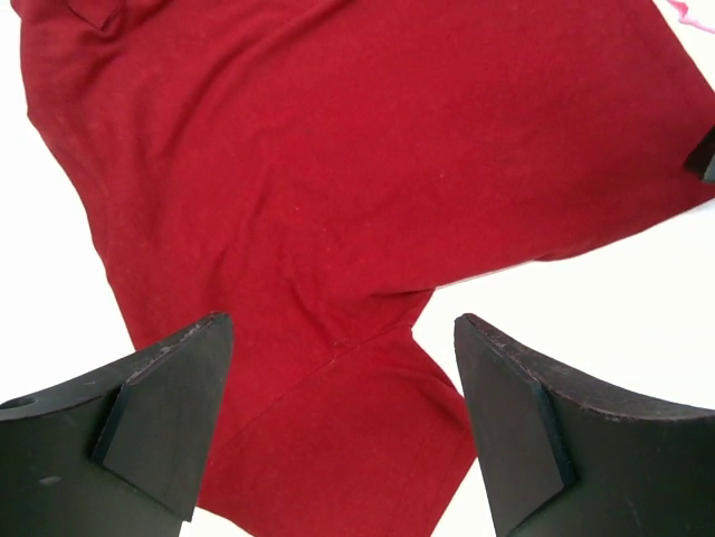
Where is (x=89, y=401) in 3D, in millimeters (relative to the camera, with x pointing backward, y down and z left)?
(-77, 22, 48)

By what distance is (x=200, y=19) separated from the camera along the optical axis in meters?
0.39

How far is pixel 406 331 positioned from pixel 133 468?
0.29 metres

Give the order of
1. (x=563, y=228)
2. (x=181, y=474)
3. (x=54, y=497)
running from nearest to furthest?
(x=54, y=497), (x=181, y=474), (x=563, y=228)

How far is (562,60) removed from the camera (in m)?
0.41

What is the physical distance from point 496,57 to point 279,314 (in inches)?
12.09

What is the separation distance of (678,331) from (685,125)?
0.627 ft

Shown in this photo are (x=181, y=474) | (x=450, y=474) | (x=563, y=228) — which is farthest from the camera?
(x=563, y=228)

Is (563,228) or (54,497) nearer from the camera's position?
(54,497)

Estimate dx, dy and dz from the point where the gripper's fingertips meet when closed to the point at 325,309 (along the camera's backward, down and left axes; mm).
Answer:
(-212, 12, 23)

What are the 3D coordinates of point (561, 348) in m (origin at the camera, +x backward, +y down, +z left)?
(-0.368, 0.062, -0.170)

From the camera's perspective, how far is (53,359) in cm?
34.7

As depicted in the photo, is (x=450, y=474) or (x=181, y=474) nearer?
(x=181, y=474)

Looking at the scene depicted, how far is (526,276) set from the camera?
1.233 feet

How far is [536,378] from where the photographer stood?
88mm

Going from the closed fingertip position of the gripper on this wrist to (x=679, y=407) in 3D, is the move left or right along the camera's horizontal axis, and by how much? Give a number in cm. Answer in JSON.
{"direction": "right", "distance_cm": 5.8}

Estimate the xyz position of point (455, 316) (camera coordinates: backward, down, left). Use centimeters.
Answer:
(-36.8, 3.5, -8.0)

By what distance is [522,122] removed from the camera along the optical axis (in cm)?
39.5

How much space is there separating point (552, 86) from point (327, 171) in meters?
0.22

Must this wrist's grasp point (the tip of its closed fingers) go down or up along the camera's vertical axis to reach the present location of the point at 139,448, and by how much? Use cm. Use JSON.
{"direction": "down", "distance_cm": 1.9}

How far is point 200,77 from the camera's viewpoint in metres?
0.38

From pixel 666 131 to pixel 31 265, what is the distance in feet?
1.87

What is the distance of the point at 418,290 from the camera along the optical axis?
367 millimetres

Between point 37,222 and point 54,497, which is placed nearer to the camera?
point 54,497

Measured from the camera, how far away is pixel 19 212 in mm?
363

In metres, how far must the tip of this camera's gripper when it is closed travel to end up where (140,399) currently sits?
0.07

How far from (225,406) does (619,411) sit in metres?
0.33
